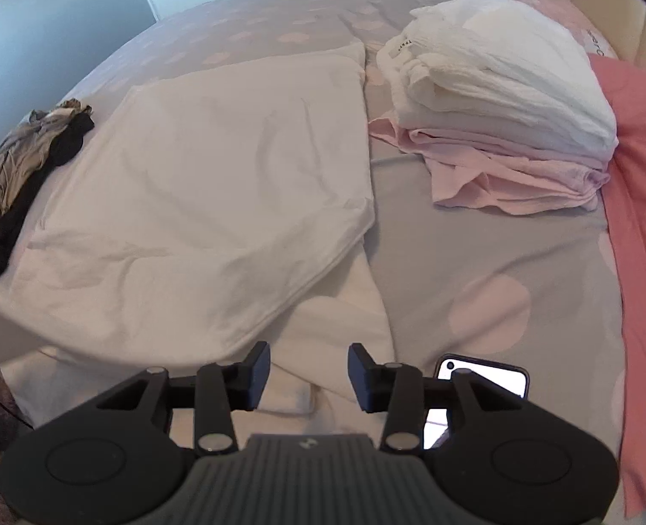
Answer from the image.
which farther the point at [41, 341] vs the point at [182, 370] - the point at [41, 341]
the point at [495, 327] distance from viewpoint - 21 cm
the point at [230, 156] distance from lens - 35 cm
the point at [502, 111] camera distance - 23 cm
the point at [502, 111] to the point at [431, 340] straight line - 21 cm
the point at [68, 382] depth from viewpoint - 23 cm
